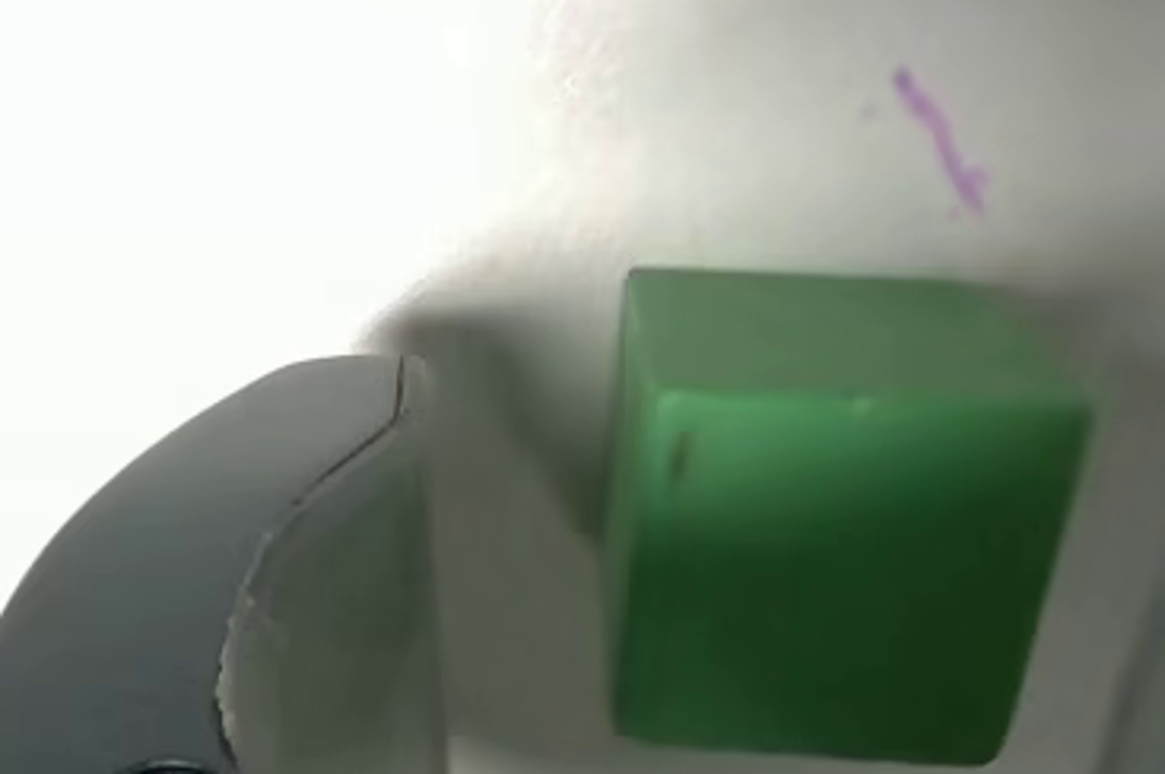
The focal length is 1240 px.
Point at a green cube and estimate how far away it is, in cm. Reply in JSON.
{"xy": [845, 474], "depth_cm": 11.1}
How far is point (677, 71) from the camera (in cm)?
13.7
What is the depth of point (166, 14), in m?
0.14
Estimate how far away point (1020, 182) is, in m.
0.14
